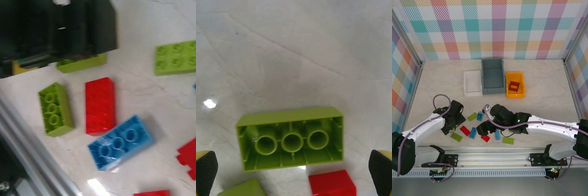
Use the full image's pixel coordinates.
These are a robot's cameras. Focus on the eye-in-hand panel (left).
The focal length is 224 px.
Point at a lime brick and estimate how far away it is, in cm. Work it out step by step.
Position in the image: (57, 109)
Edges: (50, 85), (61, 135)
Size in pixels = √((61 - 50)² + (135 - 85)²) = 51 px
Real size ≈ 6.7 cm
Distance from the camera = focal length × real size / size in pixels = 224 × 6.7 / 51 = 29.4 cm
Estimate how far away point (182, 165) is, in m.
0.216
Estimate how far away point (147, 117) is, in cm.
24.3
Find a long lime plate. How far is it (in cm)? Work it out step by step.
Position in the image: (187, 55)
Edges: (186, 41), (191, 72)
Size in pixels = √((191 - 186)² + (72 - 41)²) = 31 px
Real size ≈ 3.3 cm
Distance from the camera = focal length × real size / size in pixels = 224 × 3.3 / 31 = 23.8 cm
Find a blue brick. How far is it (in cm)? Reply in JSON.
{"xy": [121, 143], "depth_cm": 23.3}
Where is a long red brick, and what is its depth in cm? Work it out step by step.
Position in the image: (99, 105)
Edges: (100, 78), (101, 134)
Size in pixels = √((101 - 100)² + (134 - 78)²) = 56 px
Real size ≈ 6.5 cm
Distance from the camera = focal length × real size / size in pixels = 224 × 6.5 / 56 = 26.0 cm
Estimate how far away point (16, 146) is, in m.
0.334
